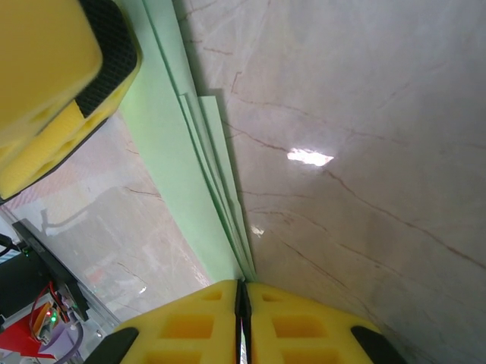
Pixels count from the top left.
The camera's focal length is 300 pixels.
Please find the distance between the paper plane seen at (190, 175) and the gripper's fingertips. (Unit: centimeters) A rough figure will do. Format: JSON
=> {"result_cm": 4}
